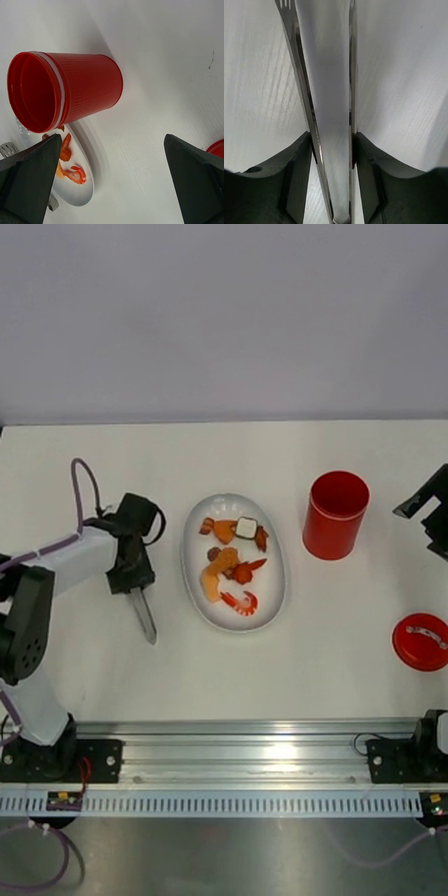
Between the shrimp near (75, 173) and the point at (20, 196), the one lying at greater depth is the shrimp near (75, 173).
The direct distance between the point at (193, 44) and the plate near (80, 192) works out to 39.9 cm.
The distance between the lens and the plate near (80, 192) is 44.4 cm.
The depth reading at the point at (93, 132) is 39.5 cm.
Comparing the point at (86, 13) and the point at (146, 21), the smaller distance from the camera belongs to the point at (146, 21).
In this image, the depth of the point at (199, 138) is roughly 27.6 cm.
